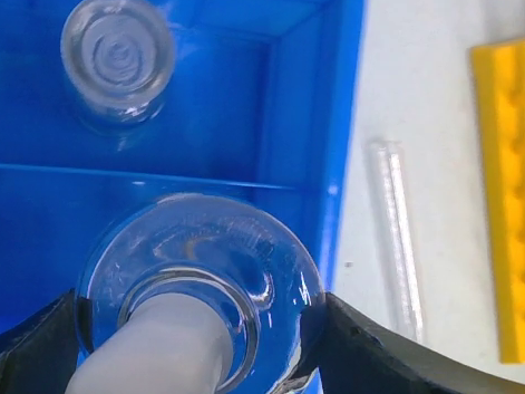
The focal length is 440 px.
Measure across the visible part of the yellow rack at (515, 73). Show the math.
Real size ≈ 22.8 cm
Opposite edges: (515, 41), (515, 362)
Size in pixels = 362 - 41 = 321 px
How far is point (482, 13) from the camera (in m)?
0.286
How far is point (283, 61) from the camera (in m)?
0.226
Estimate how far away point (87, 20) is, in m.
0.145
